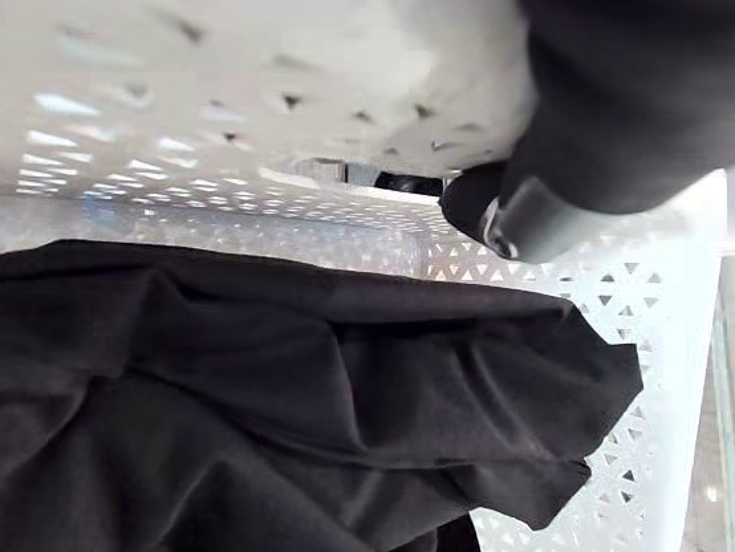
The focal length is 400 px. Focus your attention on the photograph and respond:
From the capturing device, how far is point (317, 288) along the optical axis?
12.3cm

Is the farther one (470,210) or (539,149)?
(470,210)

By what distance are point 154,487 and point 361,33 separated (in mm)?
96

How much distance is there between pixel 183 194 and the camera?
4.87 inches

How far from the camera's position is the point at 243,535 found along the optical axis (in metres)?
0.09

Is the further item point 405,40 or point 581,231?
point 581,231

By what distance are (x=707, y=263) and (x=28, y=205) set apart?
255 mm

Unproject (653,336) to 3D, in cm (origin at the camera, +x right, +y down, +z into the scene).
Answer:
(12.8, 2.7, 18.6)

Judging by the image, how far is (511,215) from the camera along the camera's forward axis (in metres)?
0.08

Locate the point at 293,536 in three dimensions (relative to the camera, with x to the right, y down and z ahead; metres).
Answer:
(-0.018, 0.062, 0.095)

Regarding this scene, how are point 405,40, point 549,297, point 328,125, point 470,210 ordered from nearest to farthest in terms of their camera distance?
point 405,40 < point 328,125 < point 470,210 < point 549,297

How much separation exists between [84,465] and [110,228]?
0.09 m

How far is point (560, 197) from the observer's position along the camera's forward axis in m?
0.07

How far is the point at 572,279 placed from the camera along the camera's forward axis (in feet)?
0.67

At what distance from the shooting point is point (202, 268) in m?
0.11

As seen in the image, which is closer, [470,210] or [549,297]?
[470,210]

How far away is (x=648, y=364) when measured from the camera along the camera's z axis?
0.612 ft

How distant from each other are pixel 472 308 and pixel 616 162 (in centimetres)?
9.0

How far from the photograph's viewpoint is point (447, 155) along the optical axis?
8.5 cm

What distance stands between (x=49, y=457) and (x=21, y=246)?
0.08m

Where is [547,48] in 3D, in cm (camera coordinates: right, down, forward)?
(2.1, -2.6, 4.7)

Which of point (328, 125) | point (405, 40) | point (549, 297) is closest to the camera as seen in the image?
point (405, 40)

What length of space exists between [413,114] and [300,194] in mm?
87
